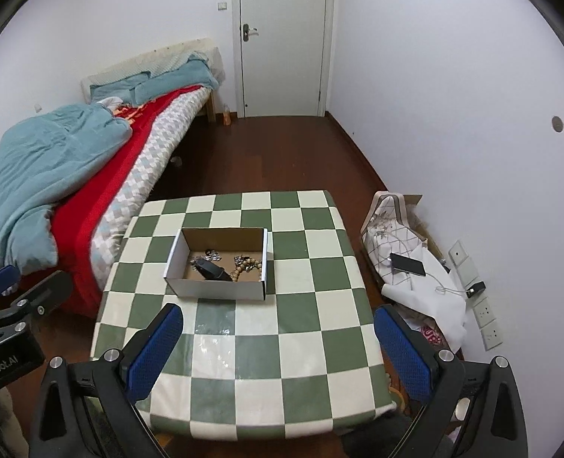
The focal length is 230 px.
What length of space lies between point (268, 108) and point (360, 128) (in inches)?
42.99

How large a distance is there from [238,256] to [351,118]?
67.03 inches

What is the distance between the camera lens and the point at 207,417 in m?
0.26

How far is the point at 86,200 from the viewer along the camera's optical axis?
0.54m

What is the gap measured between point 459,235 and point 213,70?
7.486 feet

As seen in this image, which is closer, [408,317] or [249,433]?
[249,433]

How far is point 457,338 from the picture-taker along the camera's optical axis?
0.54m

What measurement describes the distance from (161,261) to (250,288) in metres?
0.24

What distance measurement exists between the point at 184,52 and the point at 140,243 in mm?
2084

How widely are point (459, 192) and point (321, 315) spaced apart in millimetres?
763

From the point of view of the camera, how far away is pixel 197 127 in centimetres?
210.8

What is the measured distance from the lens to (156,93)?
4.791 ft

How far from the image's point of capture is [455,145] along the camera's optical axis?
0.69 metres

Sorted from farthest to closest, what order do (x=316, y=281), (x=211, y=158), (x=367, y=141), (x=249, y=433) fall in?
(x=211, y=158) → (x=367, y=141) → (x=316, y=281) → (x=249, y=433)

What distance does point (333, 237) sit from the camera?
533 millimetres

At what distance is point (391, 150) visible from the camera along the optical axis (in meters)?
1.20

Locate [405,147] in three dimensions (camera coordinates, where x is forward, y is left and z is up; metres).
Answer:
(1.046, -0.656, 0.438)

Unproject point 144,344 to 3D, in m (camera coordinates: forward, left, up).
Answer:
(0.069, 0.053, -0.044)

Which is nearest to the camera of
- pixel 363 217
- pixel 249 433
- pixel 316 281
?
pixel 249 433

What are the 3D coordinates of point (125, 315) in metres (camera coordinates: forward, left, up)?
(0.369, 0.322, -0.175)

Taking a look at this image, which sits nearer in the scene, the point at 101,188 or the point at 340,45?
the point at 101,188

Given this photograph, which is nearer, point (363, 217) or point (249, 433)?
point (249, 433)

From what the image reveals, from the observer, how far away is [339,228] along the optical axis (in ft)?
1.81
